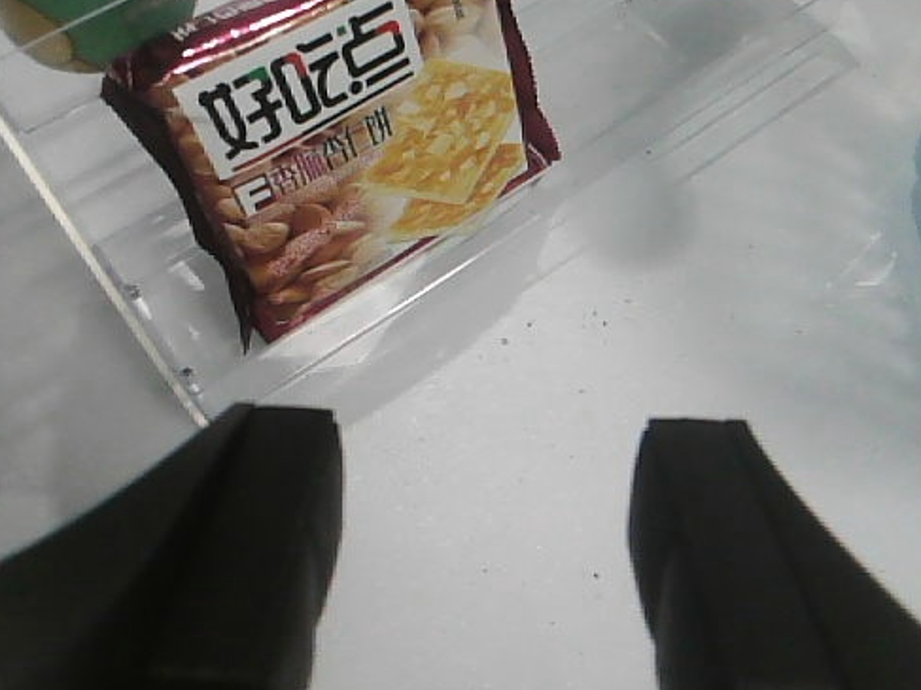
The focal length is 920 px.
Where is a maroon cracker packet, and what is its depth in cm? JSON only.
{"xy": [337, 120], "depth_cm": 30.9}
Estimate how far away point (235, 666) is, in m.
0.07
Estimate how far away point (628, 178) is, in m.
0.41
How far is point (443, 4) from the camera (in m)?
0.31
